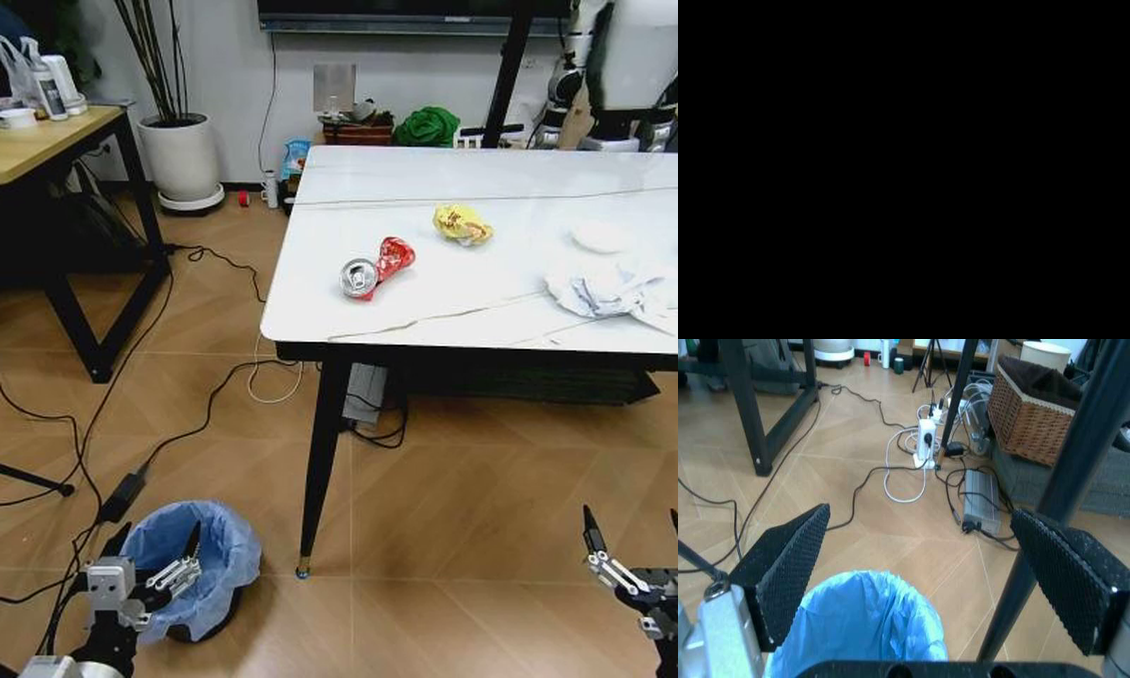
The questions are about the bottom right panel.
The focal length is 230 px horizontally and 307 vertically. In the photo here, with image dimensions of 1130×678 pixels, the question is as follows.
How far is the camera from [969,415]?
1.390 m

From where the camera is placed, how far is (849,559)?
2.435ft

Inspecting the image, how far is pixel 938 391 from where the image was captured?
1.864 m

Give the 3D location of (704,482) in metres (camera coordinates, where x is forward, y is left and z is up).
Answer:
(0.933, 0.820, 0.085)

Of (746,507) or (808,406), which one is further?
(808,406)

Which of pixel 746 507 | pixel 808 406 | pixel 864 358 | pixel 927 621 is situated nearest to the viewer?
pixel 927 621

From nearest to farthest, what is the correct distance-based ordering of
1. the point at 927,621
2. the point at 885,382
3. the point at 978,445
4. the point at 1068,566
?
the point at 1068,566 → the point at 927,621 → the point at 978,445 → the point at 885,382

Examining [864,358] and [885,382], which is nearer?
[885,382]

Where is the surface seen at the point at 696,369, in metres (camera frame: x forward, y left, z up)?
(1.412, 1.290, 0.654)

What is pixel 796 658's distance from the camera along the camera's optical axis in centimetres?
36.7

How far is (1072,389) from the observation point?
3.342 ft

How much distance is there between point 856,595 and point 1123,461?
135.0cm

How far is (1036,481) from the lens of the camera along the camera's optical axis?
0.951 metres

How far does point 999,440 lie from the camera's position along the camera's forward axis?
3.346ft

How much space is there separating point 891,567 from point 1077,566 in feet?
2.213

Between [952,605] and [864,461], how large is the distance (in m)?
0.681

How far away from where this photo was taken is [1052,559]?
9.4cm

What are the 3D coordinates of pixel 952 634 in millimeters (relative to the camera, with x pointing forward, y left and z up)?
(618, -135, -253)

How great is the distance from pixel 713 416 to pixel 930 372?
149.5cm

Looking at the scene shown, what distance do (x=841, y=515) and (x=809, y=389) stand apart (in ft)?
2.962

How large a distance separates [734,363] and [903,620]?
2.803ft

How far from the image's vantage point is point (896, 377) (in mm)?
2018

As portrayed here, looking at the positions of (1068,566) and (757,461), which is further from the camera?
(757,461)
